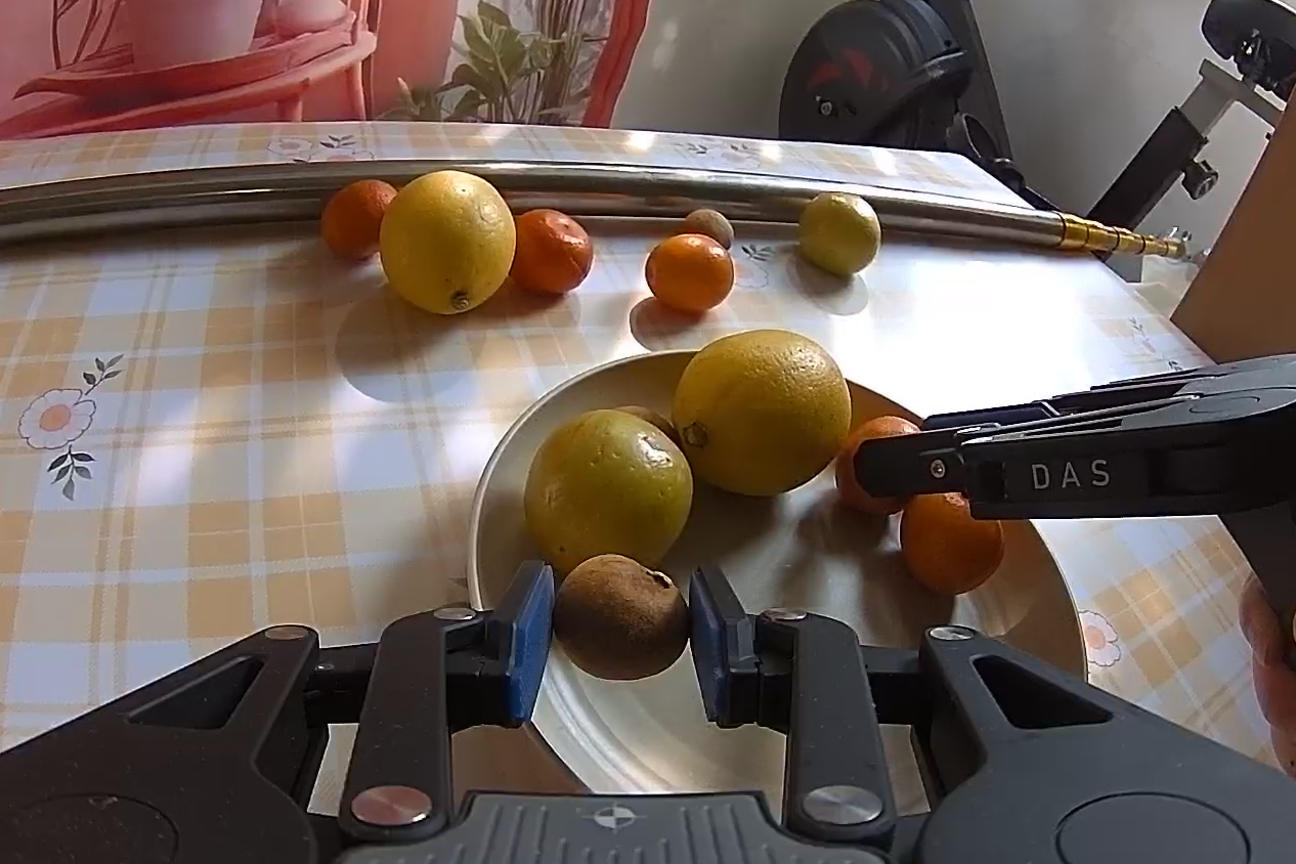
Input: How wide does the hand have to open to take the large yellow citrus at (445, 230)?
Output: About 0.052 meters.
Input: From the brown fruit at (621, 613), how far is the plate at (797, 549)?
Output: About 0.128 meters.
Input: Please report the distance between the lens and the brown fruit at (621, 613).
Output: About 0.133 meters.
